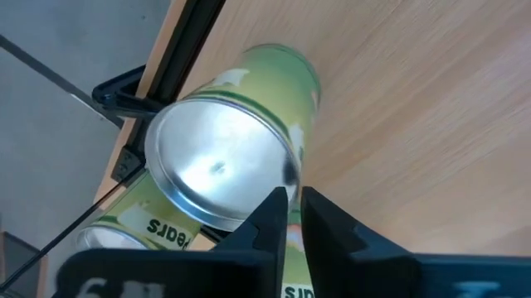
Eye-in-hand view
Relative to where the hand is now, is the green can seen at (227,137) left or right?
Options: right | left
left
Report the green can seen at (227,137)'s offset above or below the gripper's aim line in the end effector's frame.
Options: down 22 millimetres | up 22 millimetres
up 22 millimetres
How far ahead of your fingertips is the green can seen at (227,137), counting only the way the gripper faces?
11 millimetres.
